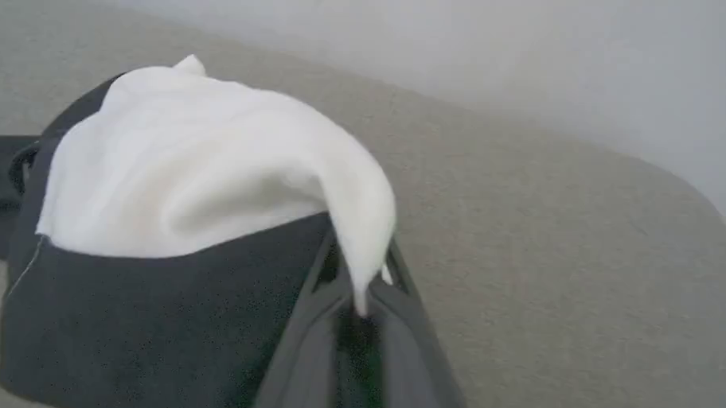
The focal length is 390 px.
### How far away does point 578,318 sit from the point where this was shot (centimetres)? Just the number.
26.1

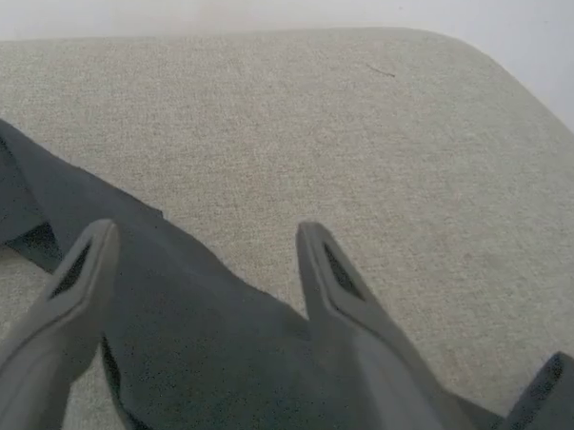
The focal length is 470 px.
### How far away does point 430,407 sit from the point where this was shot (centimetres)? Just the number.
7.0

